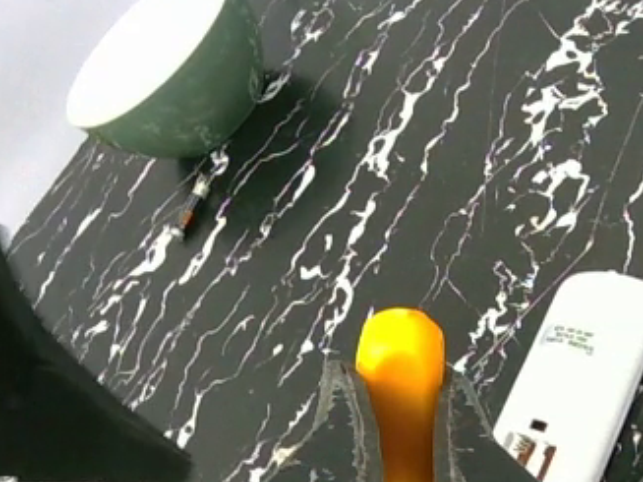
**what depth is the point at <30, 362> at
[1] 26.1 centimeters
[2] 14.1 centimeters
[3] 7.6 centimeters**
1

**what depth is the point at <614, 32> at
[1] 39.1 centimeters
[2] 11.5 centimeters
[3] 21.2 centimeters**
1

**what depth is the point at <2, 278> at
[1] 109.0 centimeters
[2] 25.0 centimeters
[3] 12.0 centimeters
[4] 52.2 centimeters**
2

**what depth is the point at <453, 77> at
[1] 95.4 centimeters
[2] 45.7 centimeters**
2

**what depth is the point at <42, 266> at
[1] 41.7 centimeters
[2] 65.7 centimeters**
2

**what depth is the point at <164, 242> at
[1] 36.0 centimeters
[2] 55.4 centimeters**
2

